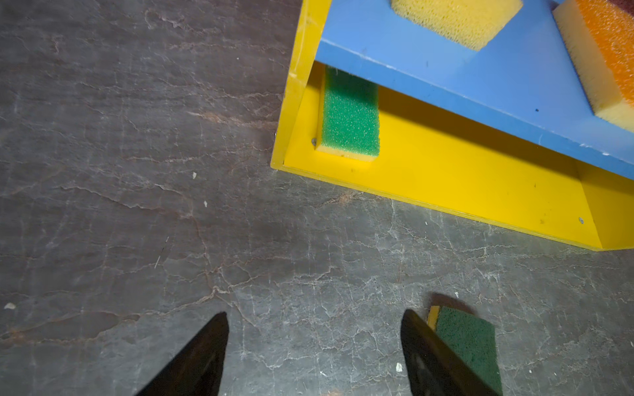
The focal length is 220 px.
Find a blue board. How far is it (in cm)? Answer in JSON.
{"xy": [516, 79], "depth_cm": 15.2}
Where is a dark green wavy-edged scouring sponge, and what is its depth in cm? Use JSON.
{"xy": [348, 105], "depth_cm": 25.2}
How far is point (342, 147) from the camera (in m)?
0.236
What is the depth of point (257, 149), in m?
0.241
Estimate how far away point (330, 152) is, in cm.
24.6
